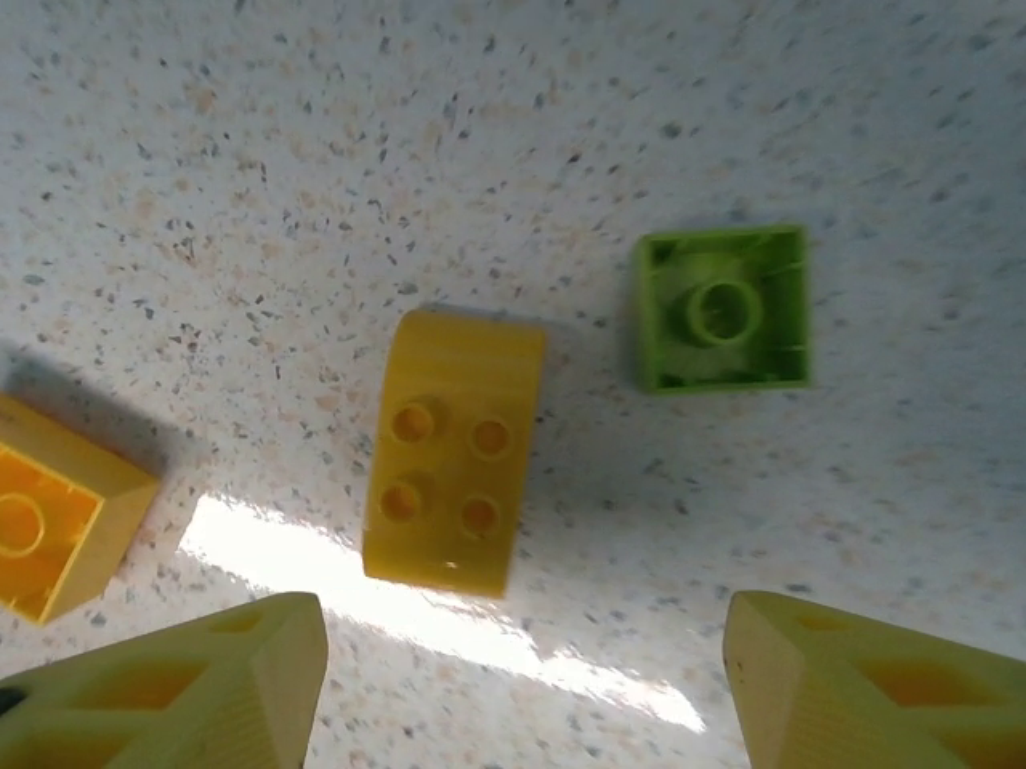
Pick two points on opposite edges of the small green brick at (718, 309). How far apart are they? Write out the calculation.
Real size: about 3.3 cm
Endpoints: (639, 313), (807, 306)
Size in the image = sqrt((807 - 639)^2 + (313 - 306)^2) = 168 px
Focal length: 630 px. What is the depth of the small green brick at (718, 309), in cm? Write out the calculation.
Depth = focal length * real size / size in the image = 630 * 3.3 / 168 = 12.4 cm
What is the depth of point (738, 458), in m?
0.146
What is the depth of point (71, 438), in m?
0.142
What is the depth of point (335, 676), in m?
0.152
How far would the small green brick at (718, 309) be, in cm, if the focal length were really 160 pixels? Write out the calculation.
Depth = focal length * real size / size in the image = 160 * 3.3 / 168 = 3.1 cm
